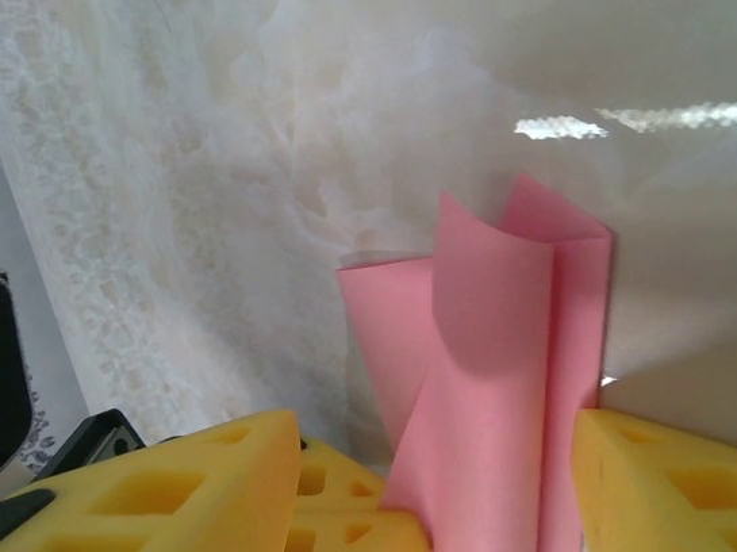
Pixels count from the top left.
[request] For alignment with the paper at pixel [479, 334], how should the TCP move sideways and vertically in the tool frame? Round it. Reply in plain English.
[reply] The alignment correction needed for the paper in the gripper's frame is 1 centimeter right and 2 centimeters up.
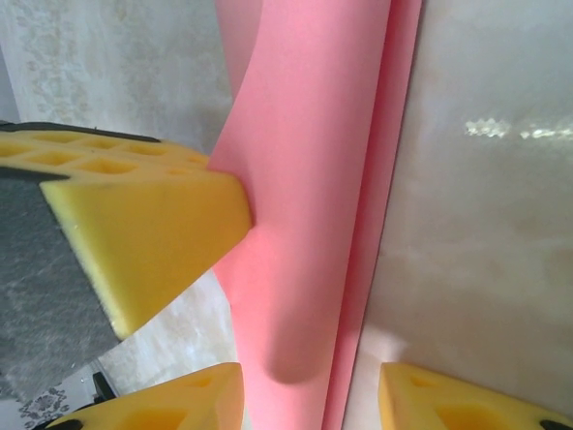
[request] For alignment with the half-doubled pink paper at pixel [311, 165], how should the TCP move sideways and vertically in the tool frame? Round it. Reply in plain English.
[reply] The alignment correction needed for the half-doubled pink paper in the gripper's frame is 0 centimeters left and 5 centimeters up.
